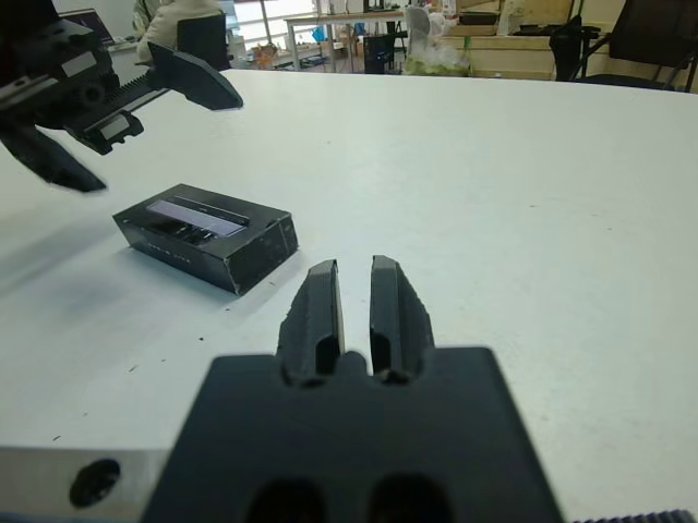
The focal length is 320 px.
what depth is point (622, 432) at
roughly 11.3 centimeters
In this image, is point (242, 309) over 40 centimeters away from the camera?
no
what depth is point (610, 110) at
roughly 38.3 centimeters
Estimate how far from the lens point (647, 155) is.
roughly 28.7 centimeters
